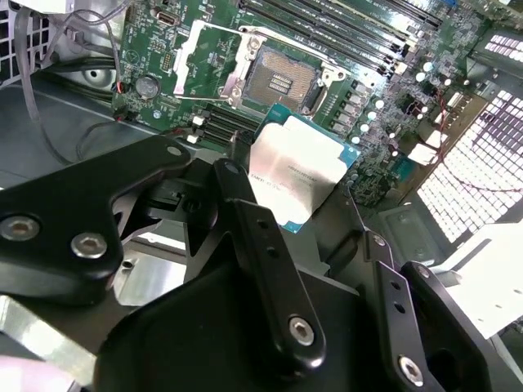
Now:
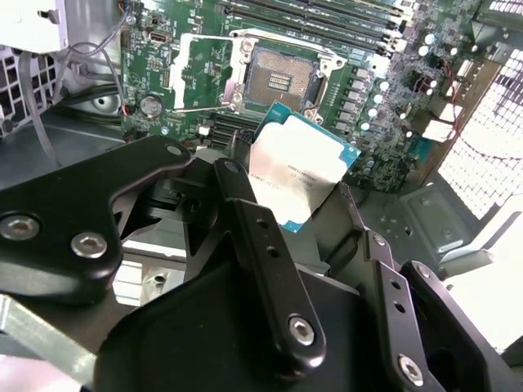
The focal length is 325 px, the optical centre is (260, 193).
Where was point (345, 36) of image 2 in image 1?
[350, 50]
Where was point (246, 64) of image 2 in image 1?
[250, 61]
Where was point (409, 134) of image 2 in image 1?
[394, 153]
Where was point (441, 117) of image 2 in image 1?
[428, 142]
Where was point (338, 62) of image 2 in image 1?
[340, 74]
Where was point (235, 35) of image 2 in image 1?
[244, 30]
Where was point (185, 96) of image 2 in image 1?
[186, 83]
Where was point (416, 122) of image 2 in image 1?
[403, 143]
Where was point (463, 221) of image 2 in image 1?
[436, 243]
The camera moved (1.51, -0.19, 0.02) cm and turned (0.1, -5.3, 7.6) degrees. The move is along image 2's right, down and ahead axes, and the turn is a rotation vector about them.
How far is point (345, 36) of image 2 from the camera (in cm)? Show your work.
In image 1: (350, 50)
Lens distortion: small
With the camera's turn undone = (350, 50) rotated by (-0.1, 5.3, -7.6) degrees = (363, 34)
Shift in x = 363 − 345 = 18 px
Pixels from centre = 363 − 260 = 103 px
Depth = (focal length × move right − pixels from centre × move ahead) / shift = (325 × 1.51 − 103 × 0.02) / 18 = (490.75 − 2.06) / 18 = 488.69 / 18 = 27.1 cm
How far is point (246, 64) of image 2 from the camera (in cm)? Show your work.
In image 1: (250, 61)
Lens distortion: small
With the camera's turn undone = (250, 61) rotated by (-0.1, 5.3, -7.6) degrees = (263, 62)
Shift in x = 263 − 246 = 17 px
Pixels from centre = 263 − 260 = 3 px
Depth = (focal length × move right − pixels from centre × move ahead) / shift = (325 × 1.51 − 3 × 0.02) / 17 = (490.75 − 0.06) / 17 = 490.69 / 17 = 28.9 cm
